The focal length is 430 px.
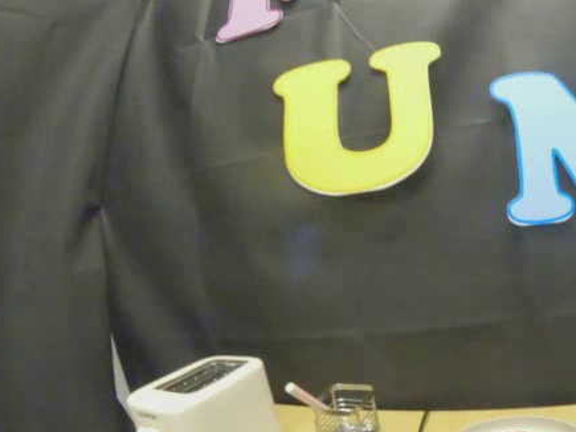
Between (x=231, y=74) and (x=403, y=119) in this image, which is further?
(x=231, y=74)

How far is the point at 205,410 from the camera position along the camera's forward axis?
0.52m

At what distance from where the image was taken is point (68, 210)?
98.0 cm

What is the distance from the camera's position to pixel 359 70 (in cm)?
83.6

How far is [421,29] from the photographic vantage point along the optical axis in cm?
78.4

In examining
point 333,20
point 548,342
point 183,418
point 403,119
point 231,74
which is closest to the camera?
point 183,418

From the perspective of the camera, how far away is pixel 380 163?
78.1 cm

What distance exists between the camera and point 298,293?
33.38 inches

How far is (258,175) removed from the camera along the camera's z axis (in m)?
0.91

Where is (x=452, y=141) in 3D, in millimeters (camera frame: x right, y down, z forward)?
(289, -162, 721)

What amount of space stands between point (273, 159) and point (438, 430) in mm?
675

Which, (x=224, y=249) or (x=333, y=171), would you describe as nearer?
(x=333, y=171)

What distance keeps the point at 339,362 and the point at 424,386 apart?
181mm

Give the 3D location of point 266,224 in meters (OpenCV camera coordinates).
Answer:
(-0.045, 0.019, 0.887)

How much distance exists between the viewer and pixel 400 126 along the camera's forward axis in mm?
769

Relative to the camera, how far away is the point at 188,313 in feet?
3.20

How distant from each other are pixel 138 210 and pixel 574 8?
112.3cm

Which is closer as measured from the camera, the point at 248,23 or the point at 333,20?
the point at 333,20

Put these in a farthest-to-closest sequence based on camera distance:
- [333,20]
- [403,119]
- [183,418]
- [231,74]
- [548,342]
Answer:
[231,74] → [333,20] → [403,119] → [548,342] → [183,418]

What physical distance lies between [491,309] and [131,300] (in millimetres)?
844

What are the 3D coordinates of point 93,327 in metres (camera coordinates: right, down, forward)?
(-0.504, 0.279, 0.945)

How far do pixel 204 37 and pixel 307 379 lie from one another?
1.00 meters

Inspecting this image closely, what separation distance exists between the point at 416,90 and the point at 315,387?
0.71m
